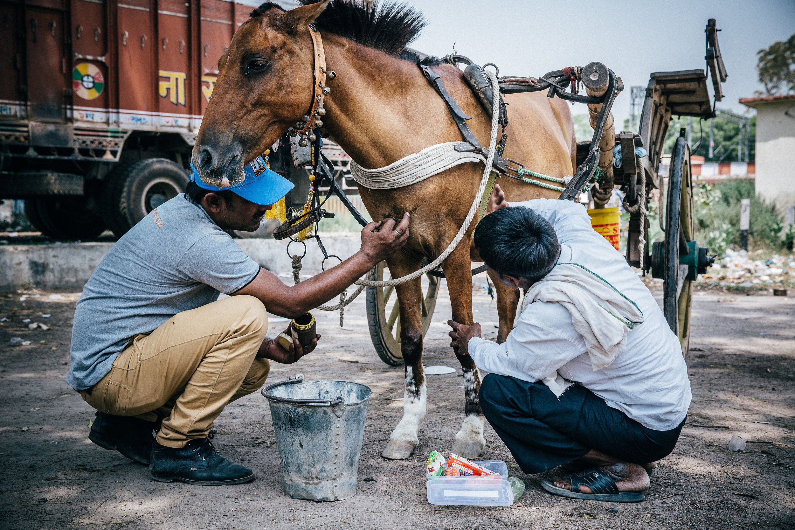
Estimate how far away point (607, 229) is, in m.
4.758
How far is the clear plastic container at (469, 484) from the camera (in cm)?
227.1
